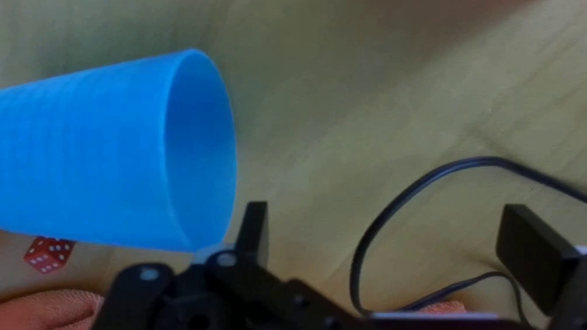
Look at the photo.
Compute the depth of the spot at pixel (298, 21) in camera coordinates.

Approximately 177 millimetres.

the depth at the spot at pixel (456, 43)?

The spot at pixel (456, 43) sits about 184 millimetres away.

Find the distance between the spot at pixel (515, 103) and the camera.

Maybe 201 millimetres.

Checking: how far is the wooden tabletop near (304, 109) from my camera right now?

It's about 200 millimetres away.

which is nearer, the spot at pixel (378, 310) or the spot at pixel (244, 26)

The spot at pixel (244, 26) is nearer the lens.

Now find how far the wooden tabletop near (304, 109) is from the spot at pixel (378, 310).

About 161 millimetres, straight-line.

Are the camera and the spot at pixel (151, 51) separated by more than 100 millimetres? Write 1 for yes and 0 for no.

1

